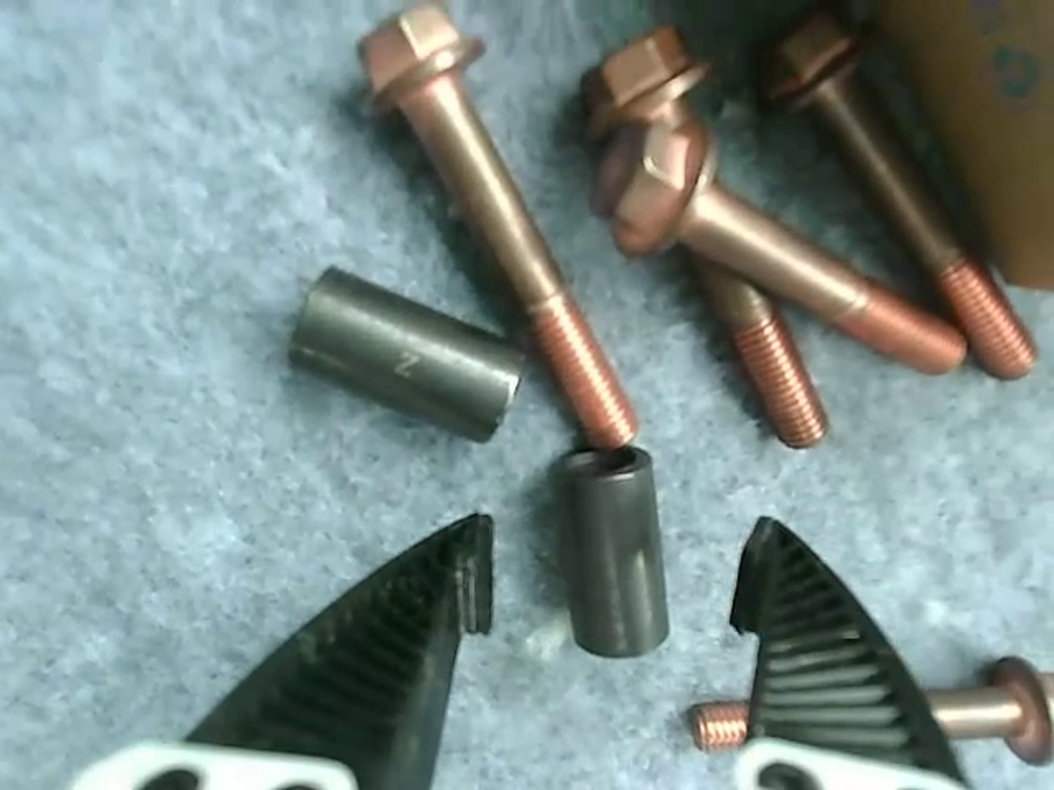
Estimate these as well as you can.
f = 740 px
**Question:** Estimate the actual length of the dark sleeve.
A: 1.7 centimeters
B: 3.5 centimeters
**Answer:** B

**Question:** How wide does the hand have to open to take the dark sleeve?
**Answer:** 1.7 centimeters

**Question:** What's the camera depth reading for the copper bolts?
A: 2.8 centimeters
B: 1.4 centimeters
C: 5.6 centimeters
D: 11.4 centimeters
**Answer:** D

